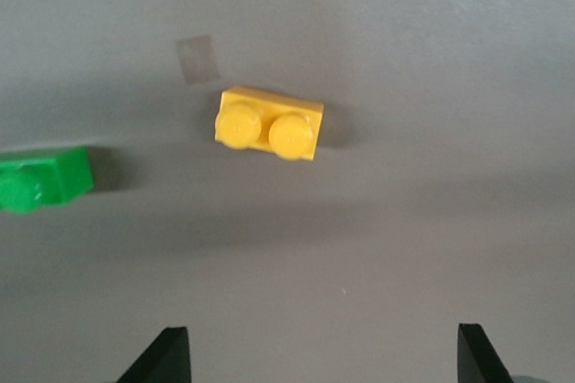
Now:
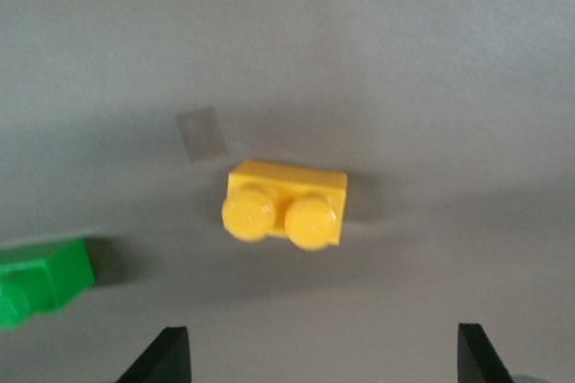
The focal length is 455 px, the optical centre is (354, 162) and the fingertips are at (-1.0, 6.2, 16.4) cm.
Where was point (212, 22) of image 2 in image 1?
out of view
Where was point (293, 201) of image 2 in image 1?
[276, 118]
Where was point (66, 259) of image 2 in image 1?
[70, 162]
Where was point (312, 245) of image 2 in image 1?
[290, 156]
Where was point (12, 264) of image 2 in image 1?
[24, 160]
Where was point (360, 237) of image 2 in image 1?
[333, 160]
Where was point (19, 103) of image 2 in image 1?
[30, 18]
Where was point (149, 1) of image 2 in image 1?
out of view
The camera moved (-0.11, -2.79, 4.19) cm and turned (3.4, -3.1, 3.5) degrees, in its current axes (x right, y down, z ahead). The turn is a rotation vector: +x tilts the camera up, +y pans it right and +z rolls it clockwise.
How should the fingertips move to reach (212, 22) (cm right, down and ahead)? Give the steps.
Same point in image 1: out of view, so can't triangulate
Estimated depth ≈ 25.6 cm
Right of the camera = (x - centre x) · depth / focal length = (212 - 354) · 25.6 / 455 = -8.0 cm
Down from the camera = (y - centre y) · depth / focal length = (22 - 162) · 25.6 / 455 = -7.9 cm
Offset = (right, down, depth) - fingertips = (-8.0, -7.9, 25.6) - (-1.0, 6.2, 16.4) = (-7.0, -14.1, 9.2) cm
Between the fingers? no
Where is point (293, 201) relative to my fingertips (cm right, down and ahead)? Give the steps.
Same point in image 1: (276, 118)
Lens distortion: small
Without the rotation = (276, 118) rotated by (-3.4, 3.1, -3.5) degrees = (300, 149)
Disparity in y = 149 - 201 = -52 px
Pixels from centre = 149 - 162 = -13 px
Depth = (focal length · move down - pixels from centre · move ahead) / disparity = (455 · (-2.79) - (-13) · 4.19) / (-52) = (-1269.45 - (-54.47)) / (-52) = -1214.98 / (-52) = 23.4 cm
Right of the camera = (x - centre x) · depth / focal length = (293 - 354) · 23.4 / 455 = -3.1 cm
Down from the camera = (y - centre y) · depth / focal length = (201 - 162) · 23.4 / 455 = 2.0 cm
Offset = (right, down, depth) - fingertips = (-3.1, 2.0, 23.4) - (-1.0, 6.2, 16.4) = (-2.1, -4.2, 7.0) cm
Between the fingers? no
